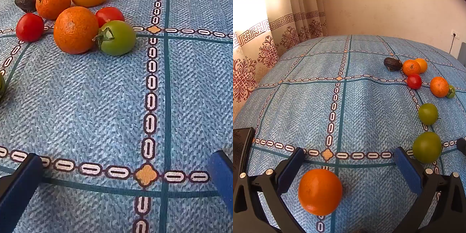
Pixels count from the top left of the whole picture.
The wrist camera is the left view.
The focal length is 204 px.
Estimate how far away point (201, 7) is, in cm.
20.2
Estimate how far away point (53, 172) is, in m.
0.11
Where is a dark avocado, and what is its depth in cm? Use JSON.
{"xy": [27, 0], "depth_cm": 18.8}
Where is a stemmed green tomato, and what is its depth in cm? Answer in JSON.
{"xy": [116, 38], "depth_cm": 14.2}
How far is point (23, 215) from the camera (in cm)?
8.9
